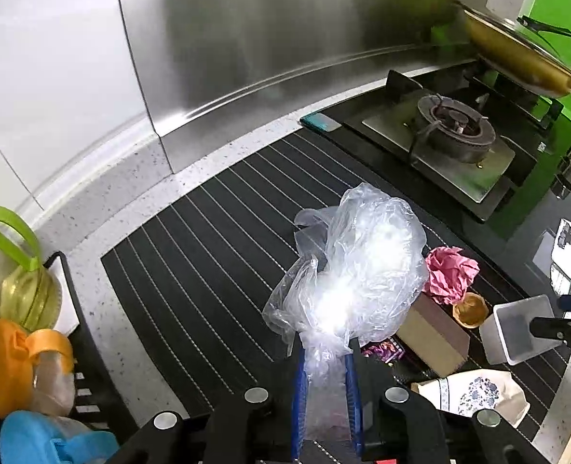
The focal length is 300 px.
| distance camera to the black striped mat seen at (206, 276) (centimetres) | 26 |
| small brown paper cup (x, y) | (469, 308) |
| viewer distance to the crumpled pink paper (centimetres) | 21 |
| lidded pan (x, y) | (519, 54) |
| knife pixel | no knife in view |
